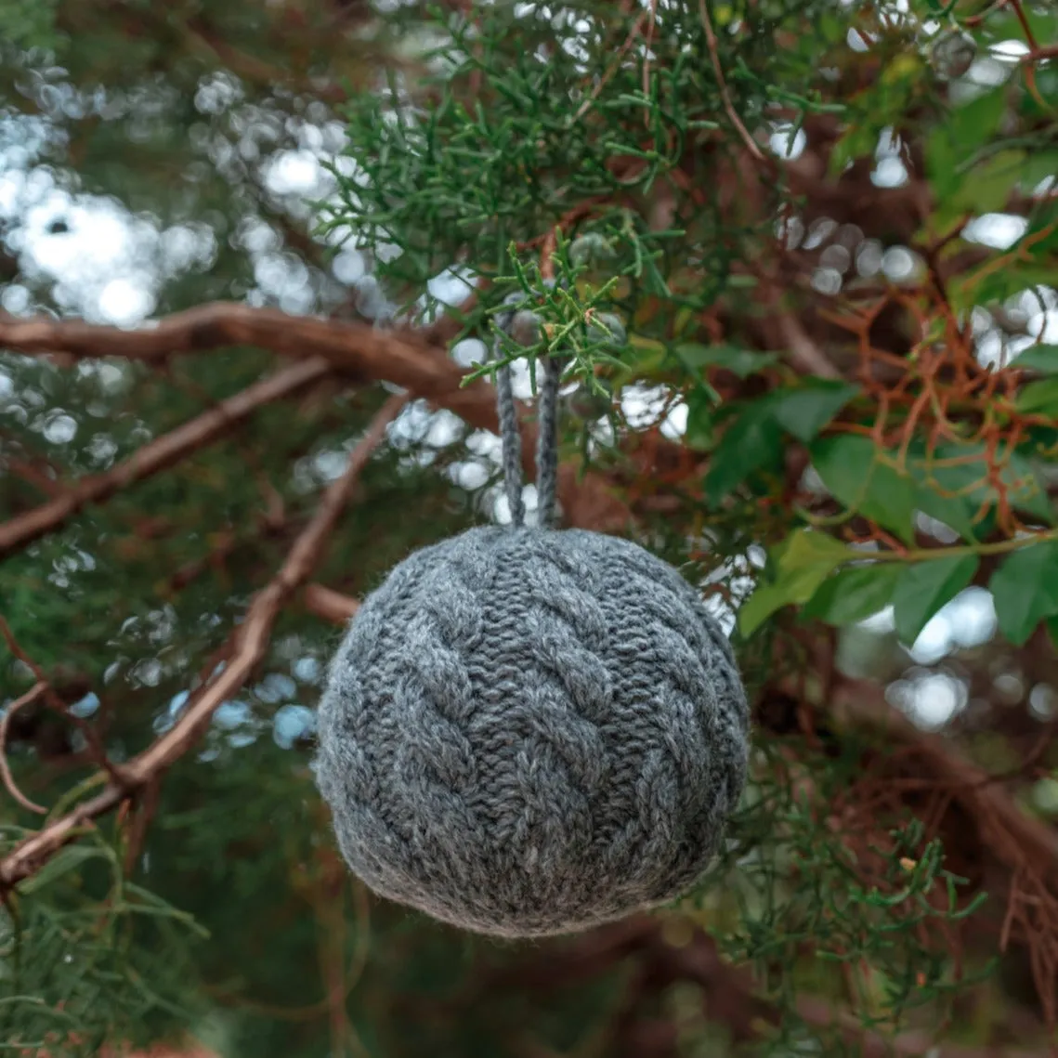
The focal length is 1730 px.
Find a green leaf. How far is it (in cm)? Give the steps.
Position in the image: (793, 576)
Opposite edges: (738, 626), (832, 538)
Size in pixels = sqrt((832 - 738)^2 + (626 - 538)^2) = 129 px
Real size ≈ 3.0 cm
Depth = focal length * real size / size in pixels = 1730 * 3.0 / 129 = 40.2 cm
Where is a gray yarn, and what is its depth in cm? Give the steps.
Position in the image: (532, 725)
Opposite edges: (473, 929), (557, 371)
Size in pixels = sqrt((557 - 473)^2 + (929 - 371)^2) = 564 px
Real size ≈ 10.6 cm
Depth = focal length * real size / size in pixels = 1730 * 10.6 / 564 = 32.5 cm
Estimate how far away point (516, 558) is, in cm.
33.3
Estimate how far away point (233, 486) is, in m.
0.581
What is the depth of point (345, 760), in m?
0.331
